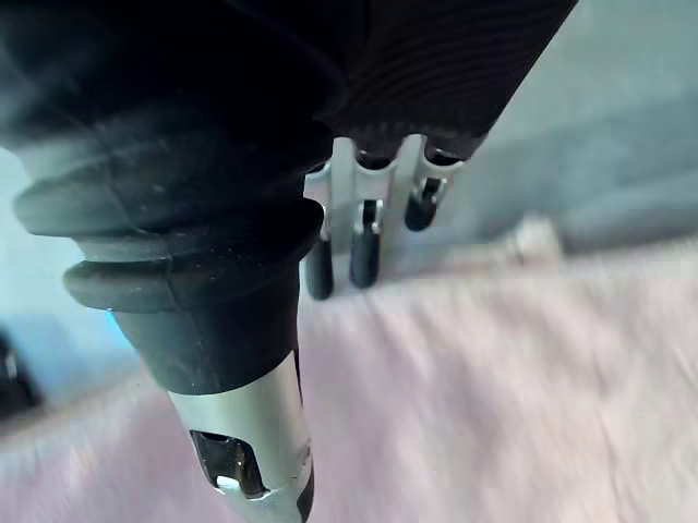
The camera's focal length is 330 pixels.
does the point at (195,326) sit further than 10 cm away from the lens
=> No
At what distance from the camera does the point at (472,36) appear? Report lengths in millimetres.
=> The point at (472,36) sits about 62 mm away.
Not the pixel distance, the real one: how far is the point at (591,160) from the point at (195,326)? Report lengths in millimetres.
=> Estimated: 203 mm.
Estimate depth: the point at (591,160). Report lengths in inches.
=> I'd estimate 6.7 in.
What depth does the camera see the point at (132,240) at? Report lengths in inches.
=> 2.2 in from the camera.
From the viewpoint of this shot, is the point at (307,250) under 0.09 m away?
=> Yes
